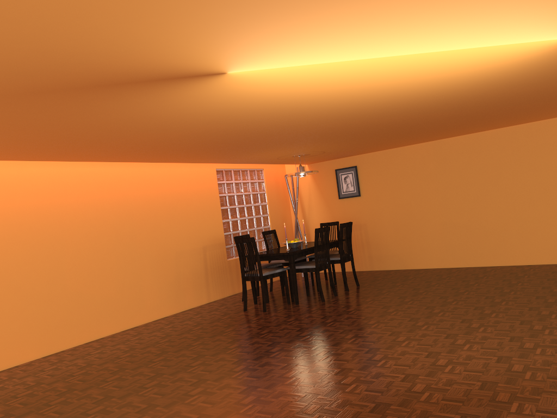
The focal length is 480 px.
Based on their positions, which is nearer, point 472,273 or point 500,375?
point 500,375

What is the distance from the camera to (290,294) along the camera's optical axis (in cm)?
600

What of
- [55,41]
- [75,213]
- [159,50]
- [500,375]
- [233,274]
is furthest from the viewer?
[233,274]

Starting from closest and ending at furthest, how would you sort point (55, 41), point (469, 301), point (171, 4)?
point (171, 4) → point (55, 41) → point (469, 301)

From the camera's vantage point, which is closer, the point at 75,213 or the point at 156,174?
the point at 75,213

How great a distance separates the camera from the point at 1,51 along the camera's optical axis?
1.70m

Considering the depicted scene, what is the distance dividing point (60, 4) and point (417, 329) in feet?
10.6

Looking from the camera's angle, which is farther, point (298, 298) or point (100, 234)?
point (298, 298)

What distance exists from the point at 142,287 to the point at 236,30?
13.4 ft

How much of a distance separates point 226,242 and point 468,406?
4567 millimetres

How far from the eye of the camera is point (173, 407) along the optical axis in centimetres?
275

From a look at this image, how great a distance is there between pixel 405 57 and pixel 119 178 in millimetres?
3706

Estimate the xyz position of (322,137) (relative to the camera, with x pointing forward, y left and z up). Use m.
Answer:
(4.85, -0.44, 0.71)

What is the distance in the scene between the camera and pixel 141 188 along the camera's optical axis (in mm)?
5451

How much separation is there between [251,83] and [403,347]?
6.73ft

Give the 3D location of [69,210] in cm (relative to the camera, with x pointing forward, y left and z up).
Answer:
(472, 204, -1)

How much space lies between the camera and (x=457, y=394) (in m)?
2.44

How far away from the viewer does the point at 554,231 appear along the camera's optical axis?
5728 millimetres

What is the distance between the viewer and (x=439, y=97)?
11.6 feet

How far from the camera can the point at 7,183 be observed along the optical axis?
4.27m

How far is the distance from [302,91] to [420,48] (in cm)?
76

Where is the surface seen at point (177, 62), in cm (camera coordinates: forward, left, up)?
(205, 43, 62)

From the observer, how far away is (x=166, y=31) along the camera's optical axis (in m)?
1.71
